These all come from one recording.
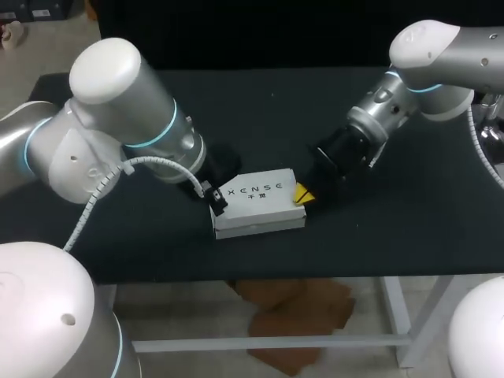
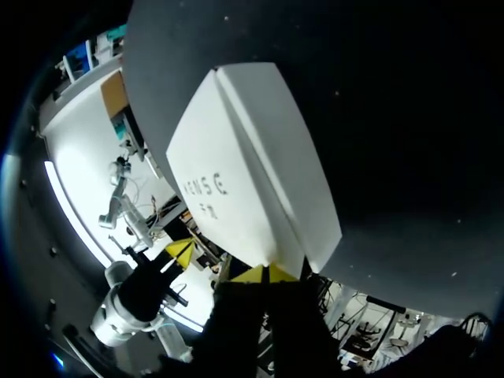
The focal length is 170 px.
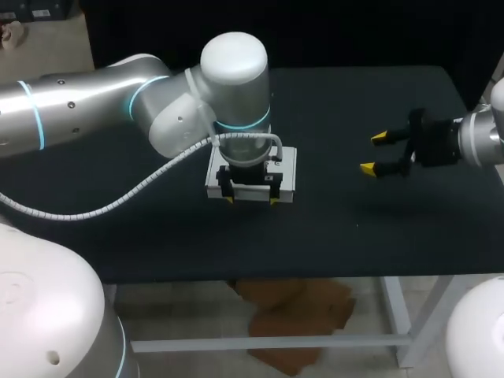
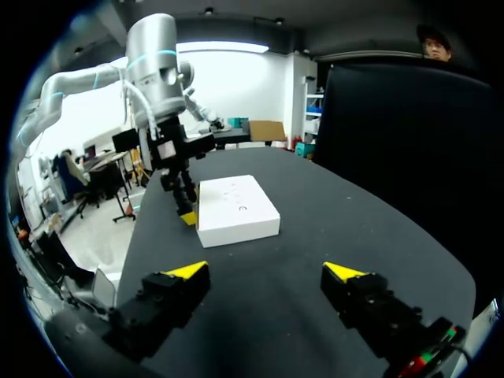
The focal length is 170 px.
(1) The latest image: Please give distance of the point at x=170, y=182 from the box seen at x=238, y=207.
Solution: 131 mm
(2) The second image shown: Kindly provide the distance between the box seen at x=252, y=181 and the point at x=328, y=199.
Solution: 57 mm
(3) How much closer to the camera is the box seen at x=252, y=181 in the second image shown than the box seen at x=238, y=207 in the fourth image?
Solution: 224 mm
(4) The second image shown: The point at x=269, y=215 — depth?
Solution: 86 mm
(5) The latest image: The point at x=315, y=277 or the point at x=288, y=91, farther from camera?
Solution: the point at x=288, y=91
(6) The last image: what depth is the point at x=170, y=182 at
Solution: 222 mm
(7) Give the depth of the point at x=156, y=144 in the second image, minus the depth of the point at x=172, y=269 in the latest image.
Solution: 183 mm
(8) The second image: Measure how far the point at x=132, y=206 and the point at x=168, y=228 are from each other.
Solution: 545 mm
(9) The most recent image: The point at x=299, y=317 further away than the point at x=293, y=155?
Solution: nope
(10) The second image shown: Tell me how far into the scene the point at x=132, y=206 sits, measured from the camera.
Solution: 1301 mm
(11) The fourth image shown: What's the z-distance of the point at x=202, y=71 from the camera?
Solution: 2291 mm
